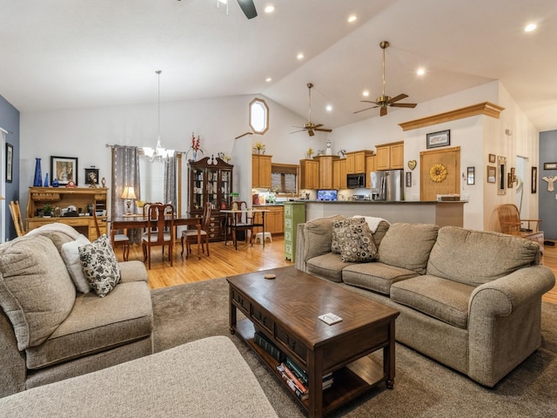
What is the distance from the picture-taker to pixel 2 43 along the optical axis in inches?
121

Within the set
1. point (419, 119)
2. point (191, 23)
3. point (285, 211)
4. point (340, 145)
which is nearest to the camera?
point (191, 23)

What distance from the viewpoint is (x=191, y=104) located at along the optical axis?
700 cm

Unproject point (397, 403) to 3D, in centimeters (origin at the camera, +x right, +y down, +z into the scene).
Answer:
(65, 107, 156)

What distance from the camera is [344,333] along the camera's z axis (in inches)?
56.2

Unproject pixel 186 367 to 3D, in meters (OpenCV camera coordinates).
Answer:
(-0.33, 0.57, 1.02)

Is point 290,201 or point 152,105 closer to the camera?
point 290,201

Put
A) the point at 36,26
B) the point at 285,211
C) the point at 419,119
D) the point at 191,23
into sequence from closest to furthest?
the point at 36,26, the point at 191,23, the point at 285,211, the point at 419,119

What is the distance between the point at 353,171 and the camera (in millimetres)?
8188

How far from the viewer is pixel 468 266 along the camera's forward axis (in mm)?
2242

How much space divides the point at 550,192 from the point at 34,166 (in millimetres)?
11639

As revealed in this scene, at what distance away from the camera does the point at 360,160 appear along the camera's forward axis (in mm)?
7977

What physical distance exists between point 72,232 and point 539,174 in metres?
9.76

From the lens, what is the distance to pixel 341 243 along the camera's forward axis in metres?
3.05

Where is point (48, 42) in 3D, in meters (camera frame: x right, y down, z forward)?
(-2.61, -1.89, 3.21)

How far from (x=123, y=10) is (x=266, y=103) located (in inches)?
219

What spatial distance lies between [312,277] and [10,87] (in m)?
5.18

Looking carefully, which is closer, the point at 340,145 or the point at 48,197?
the point at 48,197

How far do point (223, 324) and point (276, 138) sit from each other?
673 cm

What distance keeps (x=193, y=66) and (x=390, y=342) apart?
16.3 feet

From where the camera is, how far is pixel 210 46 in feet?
13.7

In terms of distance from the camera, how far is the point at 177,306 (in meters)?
2.94
